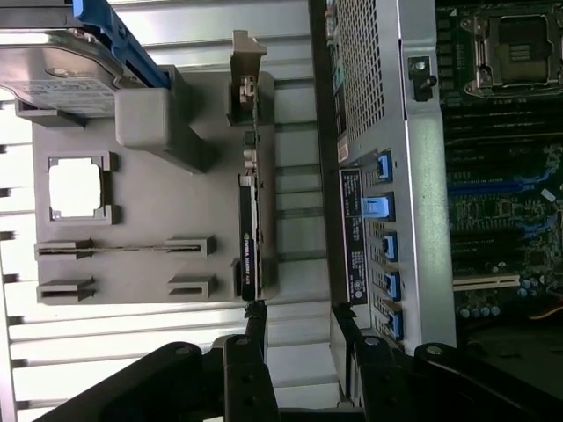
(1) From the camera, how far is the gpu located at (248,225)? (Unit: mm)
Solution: The depth is 238 millimeters.
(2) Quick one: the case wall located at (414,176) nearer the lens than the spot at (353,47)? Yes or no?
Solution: yes
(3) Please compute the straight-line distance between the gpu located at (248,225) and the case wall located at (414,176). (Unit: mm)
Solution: About 121 millimeters.
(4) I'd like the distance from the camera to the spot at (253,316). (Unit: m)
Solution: Approximately 0.138 meters.
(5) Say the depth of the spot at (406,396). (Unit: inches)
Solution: It's roughly 3.0 inches from the lens.
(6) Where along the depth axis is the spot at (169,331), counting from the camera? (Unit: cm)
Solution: About 32.0 centimeters.
